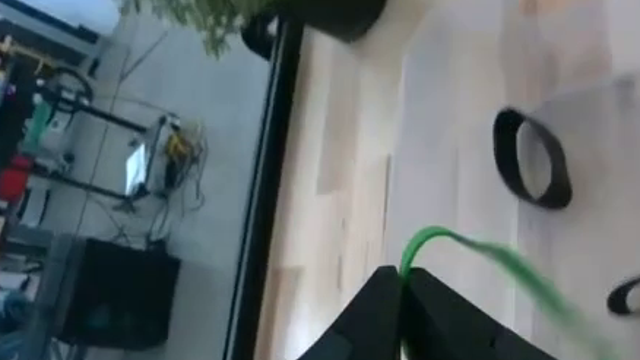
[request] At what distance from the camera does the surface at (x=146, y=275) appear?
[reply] approx. 2.50 m
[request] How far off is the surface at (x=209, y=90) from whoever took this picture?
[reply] approx. 3.09 m
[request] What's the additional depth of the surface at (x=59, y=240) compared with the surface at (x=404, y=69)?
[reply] approx. 2.29 m
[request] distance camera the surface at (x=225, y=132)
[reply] approx. 2.69 m
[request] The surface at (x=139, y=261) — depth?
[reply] approx. 2.49 m
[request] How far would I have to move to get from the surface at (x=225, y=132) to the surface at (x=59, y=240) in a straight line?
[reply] approx. 1.05 m
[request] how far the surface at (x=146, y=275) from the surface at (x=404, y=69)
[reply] approx. 2.43 m
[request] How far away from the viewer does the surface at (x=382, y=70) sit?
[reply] approx. 0.36 m
